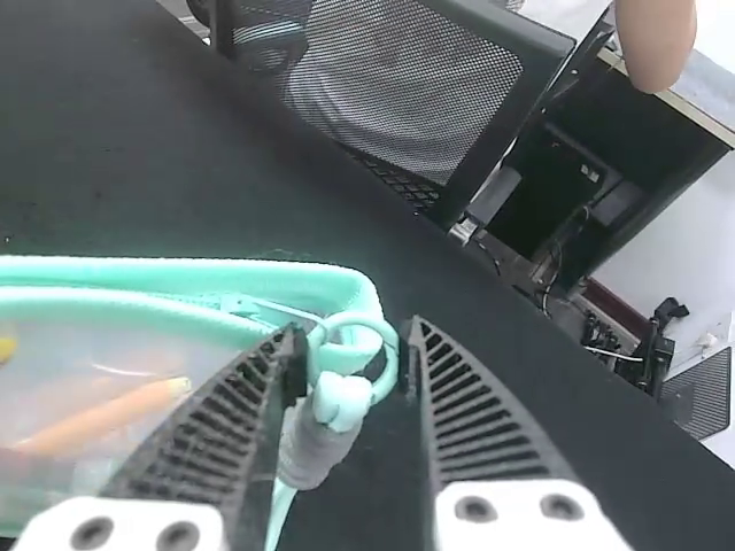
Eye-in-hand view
proximity winner the spot at [84, 219] vs the spot at [713, 193] - the spot at [84, 219]
distance from camera to the spot at [443, 480] - 9.1 cm
camera depth of the spot at [256, 473] - 10.2 cm
camera range to the spot at [102, 163] - 40.1 cm
measured depth of the spot at [167, 449] - 9.7 cm
